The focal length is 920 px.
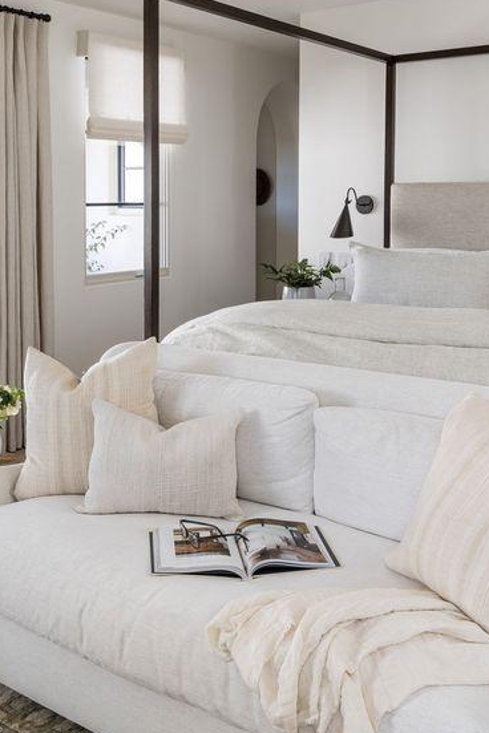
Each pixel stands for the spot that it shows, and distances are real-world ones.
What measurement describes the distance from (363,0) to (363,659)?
4.37m

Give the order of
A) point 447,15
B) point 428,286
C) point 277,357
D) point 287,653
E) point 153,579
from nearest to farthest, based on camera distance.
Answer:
point 287,653 → point 153,579 → point 277,357 → point 428,286 → point 447,15

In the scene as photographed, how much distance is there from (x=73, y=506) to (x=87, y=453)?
172 mm

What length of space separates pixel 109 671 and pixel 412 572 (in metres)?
0.71

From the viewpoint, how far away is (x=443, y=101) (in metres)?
5.01

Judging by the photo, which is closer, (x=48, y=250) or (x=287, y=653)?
(x=287, y=653)

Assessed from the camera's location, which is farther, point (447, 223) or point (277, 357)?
point (447, 223)

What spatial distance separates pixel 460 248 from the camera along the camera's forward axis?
485 centimetres

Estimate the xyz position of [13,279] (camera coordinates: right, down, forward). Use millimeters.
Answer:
(-1231, -465, 4847)

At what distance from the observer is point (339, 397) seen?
2.76 meters

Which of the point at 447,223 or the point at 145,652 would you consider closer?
the point at 145,652

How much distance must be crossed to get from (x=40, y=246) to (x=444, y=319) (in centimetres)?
248

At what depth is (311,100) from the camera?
5.61 meters

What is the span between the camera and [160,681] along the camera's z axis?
6.40ft

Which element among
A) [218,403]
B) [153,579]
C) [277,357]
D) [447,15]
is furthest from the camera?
[447,15]

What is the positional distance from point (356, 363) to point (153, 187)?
1102mm

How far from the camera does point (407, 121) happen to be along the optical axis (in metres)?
5.16

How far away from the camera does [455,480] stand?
6.70ft

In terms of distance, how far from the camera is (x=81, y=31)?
17.0 feet

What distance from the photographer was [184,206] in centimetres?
616

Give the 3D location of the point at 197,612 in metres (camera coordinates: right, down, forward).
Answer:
(-0.10, 0.52, 1.94)

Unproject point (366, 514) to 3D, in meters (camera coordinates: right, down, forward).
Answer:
(0.31, 0.38, 2.41)

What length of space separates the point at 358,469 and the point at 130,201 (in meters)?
3.79
